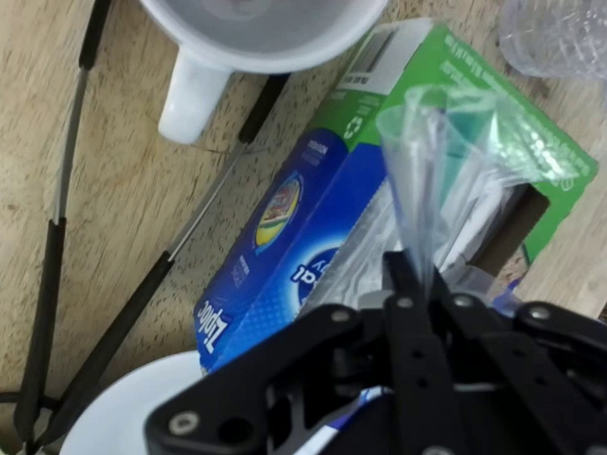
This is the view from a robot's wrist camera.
I'm wondering how far the blue Ziploc box seen at (289, 244) is from the surface at (37, 293).
=> 15.4 centimetres.
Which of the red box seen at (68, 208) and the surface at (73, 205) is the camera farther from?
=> I can't find the red box in this picture.
